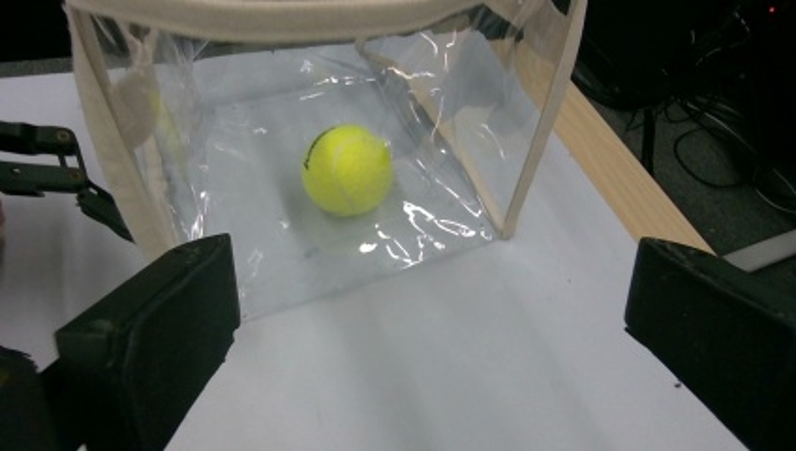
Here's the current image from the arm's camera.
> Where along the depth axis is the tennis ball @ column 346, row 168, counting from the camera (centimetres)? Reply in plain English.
Measured from the camera, the tennis ball @ column 346, row 168 is 27.8 centimetres away.
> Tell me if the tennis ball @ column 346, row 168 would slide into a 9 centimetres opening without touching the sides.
Yes.
